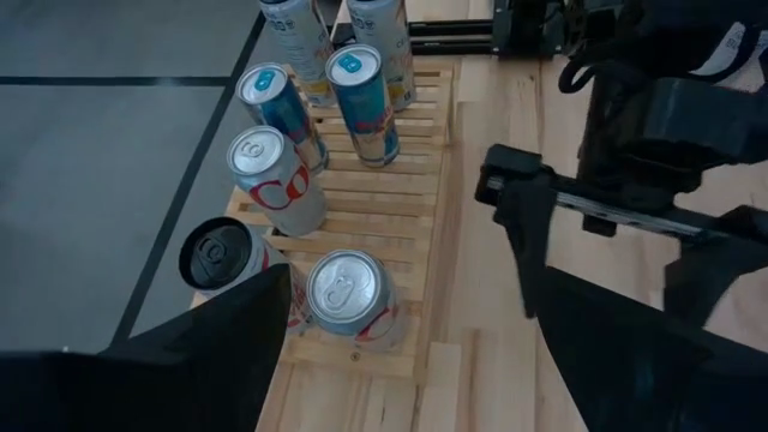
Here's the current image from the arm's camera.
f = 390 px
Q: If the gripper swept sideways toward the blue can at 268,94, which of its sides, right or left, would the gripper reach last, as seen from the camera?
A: left
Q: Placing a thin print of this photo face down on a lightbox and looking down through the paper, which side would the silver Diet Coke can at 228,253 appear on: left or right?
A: right
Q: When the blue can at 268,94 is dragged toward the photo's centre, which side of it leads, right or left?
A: right
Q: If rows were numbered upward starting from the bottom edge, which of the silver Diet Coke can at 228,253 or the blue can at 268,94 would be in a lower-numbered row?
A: the silver Diet Coke can
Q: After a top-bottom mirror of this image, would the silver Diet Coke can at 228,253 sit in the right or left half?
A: left
